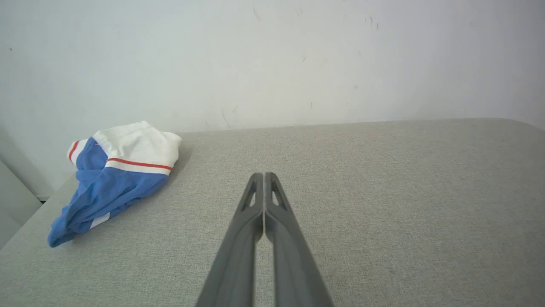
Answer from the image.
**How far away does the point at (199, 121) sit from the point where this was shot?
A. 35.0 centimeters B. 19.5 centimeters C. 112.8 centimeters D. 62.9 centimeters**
D

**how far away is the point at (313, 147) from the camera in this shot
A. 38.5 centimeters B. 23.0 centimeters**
A

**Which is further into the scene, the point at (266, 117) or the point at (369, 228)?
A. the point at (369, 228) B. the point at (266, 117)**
B

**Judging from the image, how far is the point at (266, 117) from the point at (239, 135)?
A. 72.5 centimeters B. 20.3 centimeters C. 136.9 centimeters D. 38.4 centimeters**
B

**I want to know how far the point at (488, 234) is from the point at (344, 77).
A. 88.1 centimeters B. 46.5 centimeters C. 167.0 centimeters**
B

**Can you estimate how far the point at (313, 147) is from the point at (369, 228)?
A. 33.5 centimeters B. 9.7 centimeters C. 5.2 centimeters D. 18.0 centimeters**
D

